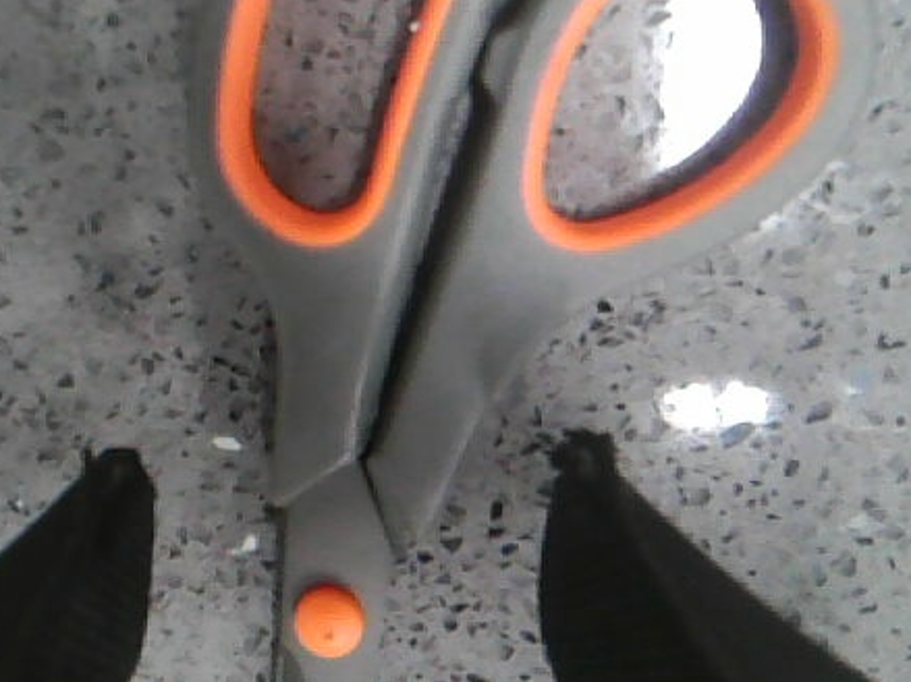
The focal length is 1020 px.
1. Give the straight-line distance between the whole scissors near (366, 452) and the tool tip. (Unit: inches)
1 in
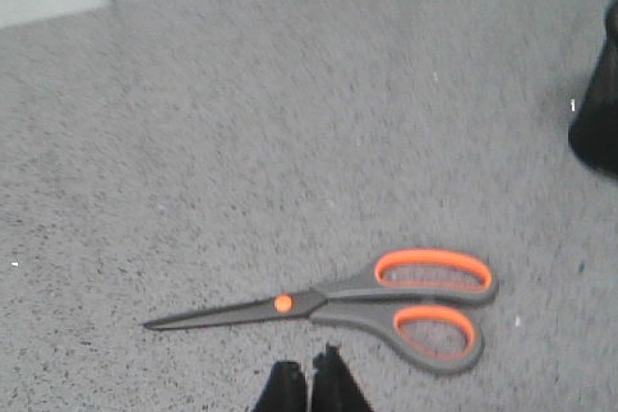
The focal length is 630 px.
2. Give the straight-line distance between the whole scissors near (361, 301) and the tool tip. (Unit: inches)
10 in
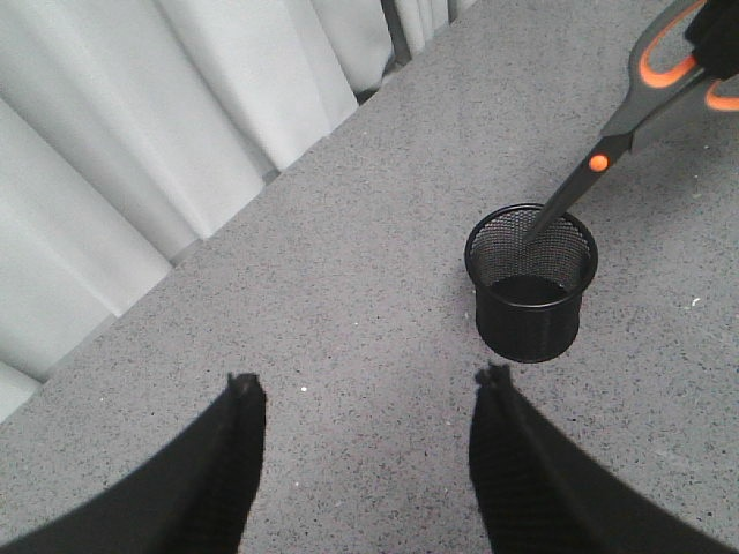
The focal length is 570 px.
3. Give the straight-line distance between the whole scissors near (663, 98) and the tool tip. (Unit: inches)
10 in
